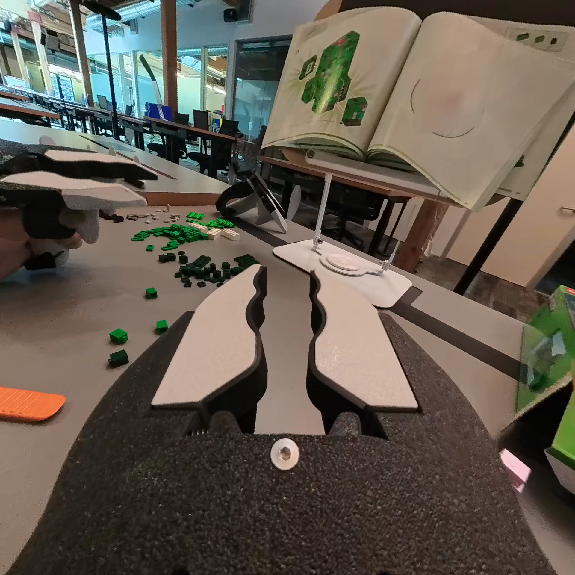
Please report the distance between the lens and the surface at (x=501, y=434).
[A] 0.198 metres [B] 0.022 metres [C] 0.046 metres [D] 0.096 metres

A

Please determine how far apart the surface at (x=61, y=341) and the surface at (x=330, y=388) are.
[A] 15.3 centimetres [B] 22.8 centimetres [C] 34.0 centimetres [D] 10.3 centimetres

B

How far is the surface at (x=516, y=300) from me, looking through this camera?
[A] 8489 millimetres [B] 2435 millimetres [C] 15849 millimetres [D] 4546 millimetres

B

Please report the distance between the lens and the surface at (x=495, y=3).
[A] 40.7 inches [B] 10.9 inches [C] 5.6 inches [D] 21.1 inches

B

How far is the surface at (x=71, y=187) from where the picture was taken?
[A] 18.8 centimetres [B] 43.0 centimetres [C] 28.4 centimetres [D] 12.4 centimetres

A

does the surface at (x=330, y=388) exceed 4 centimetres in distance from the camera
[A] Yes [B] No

A

